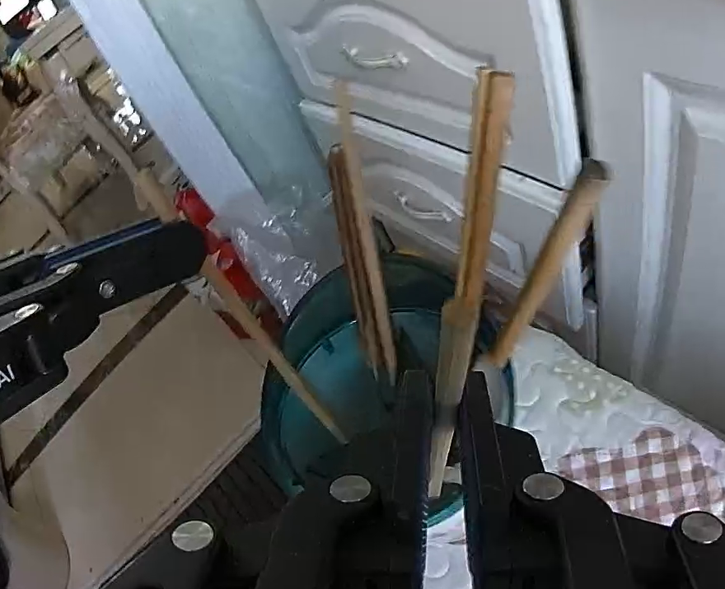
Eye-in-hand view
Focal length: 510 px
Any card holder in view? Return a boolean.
False

At which pixel can you see the holder, and how far away, in centimeters?
column 297, row 400, 26 cm

Report the point-to-point distance between the spot at column 652, row 82 and the spot at column 703, row 236.
About 14 cm.

